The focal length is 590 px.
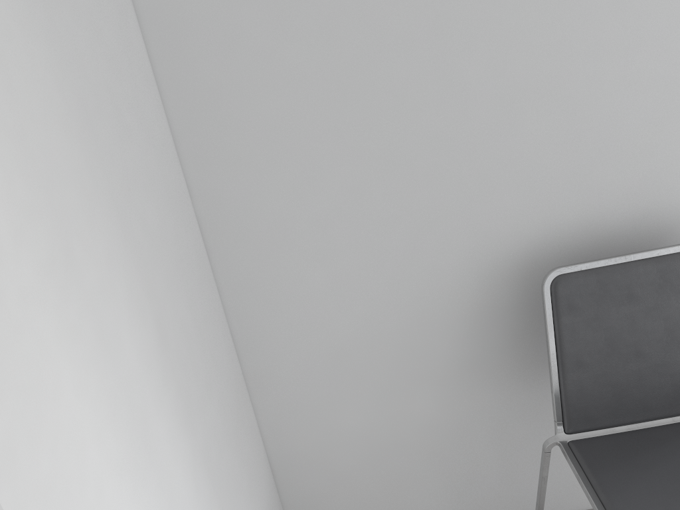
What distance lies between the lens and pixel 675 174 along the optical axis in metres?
1.28

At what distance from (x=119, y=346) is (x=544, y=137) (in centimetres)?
93

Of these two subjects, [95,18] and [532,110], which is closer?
[95,18]

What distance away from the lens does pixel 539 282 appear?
4.47ft

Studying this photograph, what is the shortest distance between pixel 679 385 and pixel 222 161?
42.5 inches

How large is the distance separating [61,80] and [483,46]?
785 millimetres

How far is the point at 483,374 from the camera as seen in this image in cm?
145

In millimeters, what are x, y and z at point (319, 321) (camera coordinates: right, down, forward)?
(-49, 161, 1381)

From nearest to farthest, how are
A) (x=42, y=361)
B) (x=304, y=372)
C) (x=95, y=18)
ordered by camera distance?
1. (x=42, y=361)
2. (x=95, y=18)
3. (x=304, y=372)

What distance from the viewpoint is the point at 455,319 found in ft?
4.56

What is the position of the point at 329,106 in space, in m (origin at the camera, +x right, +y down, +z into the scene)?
(-0.02, -0.30, 1.20)

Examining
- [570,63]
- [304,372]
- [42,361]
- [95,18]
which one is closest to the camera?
[42,361]

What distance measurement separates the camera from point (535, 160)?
126cm

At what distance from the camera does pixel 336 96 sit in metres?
1.19

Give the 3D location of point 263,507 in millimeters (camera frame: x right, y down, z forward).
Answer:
(-179, 597, 1383)

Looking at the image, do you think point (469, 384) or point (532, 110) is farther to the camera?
point (469, 384)

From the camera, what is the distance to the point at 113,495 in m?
0.69

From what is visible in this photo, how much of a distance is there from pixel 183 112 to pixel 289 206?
0.95 ft

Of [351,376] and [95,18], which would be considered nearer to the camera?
[95,18]

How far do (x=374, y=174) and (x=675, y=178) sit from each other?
2.16 feet

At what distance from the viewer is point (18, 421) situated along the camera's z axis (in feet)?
1.77

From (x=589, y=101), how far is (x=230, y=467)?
1043mm

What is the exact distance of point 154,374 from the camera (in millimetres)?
880
